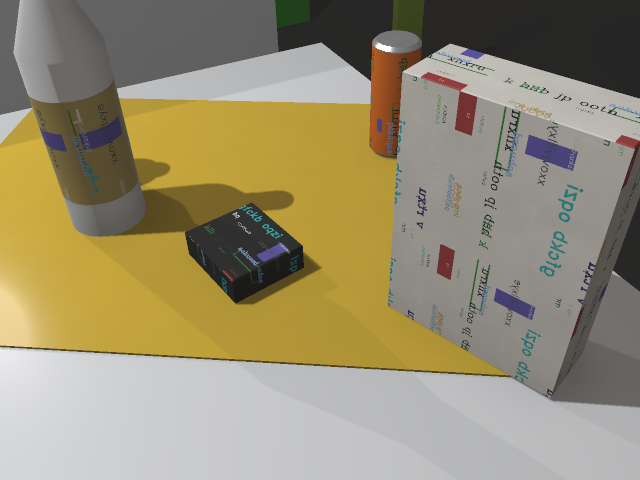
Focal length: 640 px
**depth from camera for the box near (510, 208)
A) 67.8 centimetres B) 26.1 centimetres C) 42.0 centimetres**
C)

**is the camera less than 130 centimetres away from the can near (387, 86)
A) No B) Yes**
B)

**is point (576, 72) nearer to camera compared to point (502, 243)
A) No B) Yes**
A)

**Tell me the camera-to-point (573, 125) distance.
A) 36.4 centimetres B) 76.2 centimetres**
A)

